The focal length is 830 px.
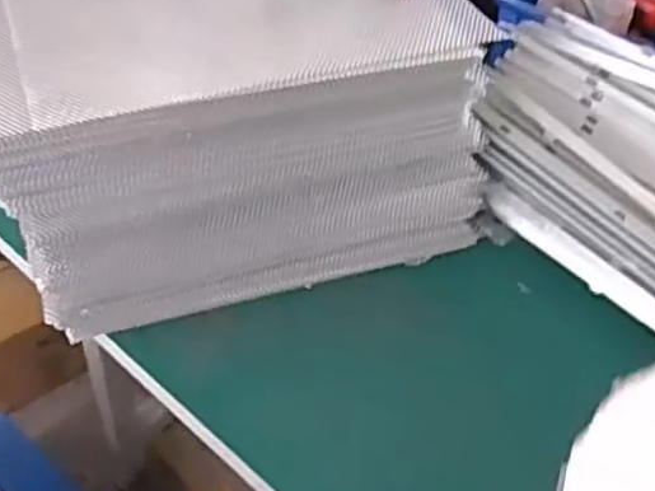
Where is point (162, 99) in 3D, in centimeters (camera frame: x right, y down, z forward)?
(-10.2, -9.0, 50.6)

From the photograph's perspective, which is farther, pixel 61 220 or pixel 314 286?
pixel 314 286

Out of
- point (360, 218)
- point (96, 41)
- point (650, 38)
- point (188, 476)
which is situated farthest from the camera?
point (188, 476)

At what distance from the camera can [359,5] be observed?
0.60 meters

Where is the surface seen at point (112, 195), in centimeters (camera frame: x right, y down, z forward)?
(-14.1, -3.3, 54.0)

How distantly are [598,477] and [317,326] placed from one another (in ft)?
1.35

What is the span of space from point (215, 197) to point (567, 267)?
0.29m

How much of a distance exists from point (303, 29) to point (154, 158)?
13.9cm

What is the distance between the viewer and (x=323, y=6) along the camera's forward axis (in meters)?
0.59

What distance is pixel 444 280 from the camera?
0.69 m

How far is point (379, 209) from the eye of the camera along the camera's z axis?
648 millimetres

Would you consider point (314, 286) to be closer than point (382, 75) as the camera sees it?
No

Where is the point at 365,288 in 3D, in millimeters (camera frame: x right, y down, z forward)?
(31, 35, 687)

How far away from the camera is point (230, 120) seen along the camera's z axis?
0.54 m

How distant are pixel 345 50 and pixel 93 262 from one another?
0.23m

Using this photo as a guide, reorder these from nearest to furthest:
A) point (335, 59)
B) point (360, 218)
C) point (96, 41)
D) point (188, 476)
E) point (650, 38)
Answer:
point (96, 41)
point (335, 59)
point (360, 218)
point (650, 38)
point (188, 476)

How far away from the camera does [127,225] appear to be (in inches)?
22.24

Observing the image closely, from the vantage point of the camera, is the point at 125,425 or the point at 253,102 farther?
the point at 125,425

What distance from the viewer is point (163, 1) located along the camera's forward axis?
539 millimetres

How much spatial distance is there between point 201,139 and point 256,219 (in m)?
0.09

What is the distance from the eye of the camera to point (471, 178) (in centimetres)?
65.7

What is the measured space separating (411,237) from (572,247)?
127mm

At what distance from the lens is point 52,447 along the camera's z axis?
142.3 cm
